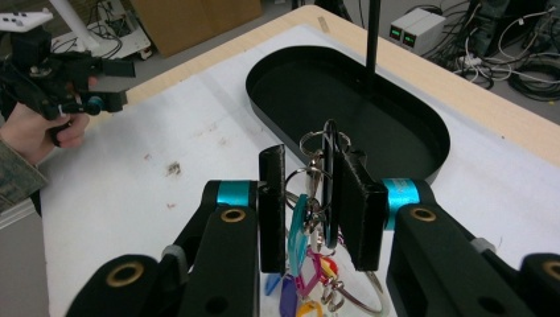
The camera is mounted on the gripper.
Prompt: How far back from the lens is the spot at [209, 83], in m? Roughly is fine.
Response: 0.48 meters.

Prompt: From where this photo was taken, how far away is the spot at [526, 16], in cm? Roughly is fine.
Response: 126 centimeters.

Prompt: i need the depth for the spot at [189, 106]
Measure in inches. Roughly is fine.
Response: 18 inches.

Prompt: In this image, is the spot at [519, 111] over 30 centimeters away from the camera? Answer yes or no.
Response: Yes.

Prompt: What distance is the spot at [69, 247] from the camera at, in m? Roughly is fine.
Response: 0.33 meters.

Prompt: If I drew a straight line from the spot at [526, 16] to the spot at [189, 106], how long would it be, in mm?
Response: 1562 millimeters.

